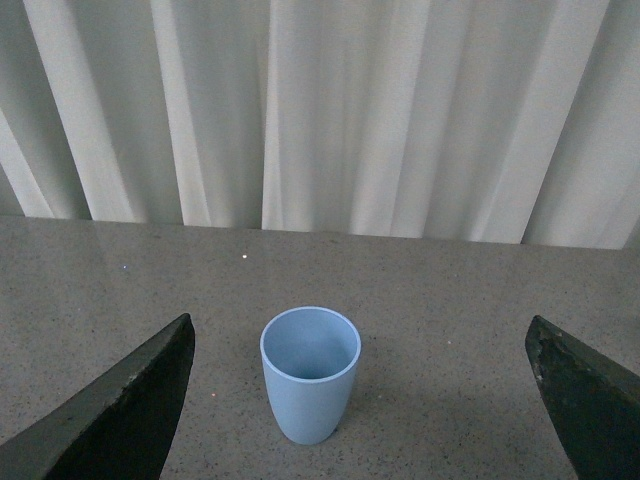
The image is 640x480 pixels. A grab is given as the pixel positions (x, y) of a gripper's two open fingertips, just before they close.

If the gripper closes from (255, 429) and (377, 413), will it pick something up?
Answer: No

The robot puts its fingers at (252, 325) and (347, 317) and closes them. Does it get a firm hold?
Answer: No

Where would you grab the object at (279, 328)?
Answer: [[255, 364], [363, 366]]

